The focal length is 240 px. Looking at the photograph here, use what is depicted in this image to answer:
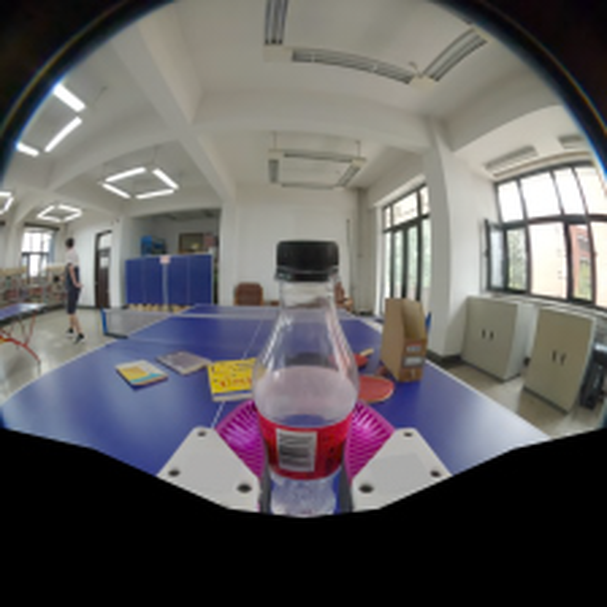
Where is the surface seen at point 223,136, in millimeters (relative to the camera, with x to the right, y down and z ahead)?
(-1439, -2969, 3279)

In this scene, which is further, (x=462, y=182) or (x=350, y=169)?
(x=350, y=169)

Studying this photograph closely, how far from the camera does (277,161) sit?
3.767m

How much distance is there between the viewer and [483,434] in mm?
334

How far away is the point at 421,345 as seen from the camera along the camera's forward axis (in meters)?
0.675

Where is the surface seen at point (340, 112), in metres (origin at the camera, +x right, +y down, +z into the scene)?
(0.464, -2.441, 2.267)

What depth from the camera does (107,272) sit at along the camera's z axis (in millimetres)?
5823

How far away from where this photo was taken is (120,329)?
1064 millimetres

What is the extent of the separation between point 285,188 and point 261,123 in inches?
152.46

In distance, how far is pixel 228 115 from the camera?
213.0cm

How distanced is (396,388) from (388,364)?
0.515 ft

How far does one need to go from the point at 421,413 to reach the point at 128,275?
25.025ft

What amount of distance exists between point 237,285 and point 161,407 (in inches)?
229.89

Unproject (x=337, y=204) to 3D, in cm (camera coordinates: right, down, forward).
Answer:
(94.8, -278.2, 628.9)

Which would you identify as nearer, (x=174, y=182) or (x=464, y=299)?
(x=464, y=299)

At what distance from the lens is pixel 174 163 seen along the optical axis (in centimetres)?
406.0

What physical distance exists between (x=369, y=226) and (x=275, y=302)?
3.383 m

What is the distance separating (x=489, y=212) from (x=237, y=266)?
19.555 feet

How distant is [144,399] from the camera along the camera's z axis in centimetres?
48.1

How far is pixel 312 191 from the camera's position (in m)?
6.149

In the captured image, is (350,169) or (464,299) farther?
(350,169)

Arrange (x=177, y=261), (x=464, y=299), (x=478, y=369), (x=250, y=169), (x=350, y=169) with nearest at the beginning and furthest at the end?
1. (x=478, y=369)
2. (x=464, y=299)
3. (x=350, y=169)
4. (x=250, y=169)
5. (x=177, y=261)

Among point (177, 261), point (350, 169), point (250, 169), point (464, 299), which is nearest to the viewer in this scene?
point (464, 299)
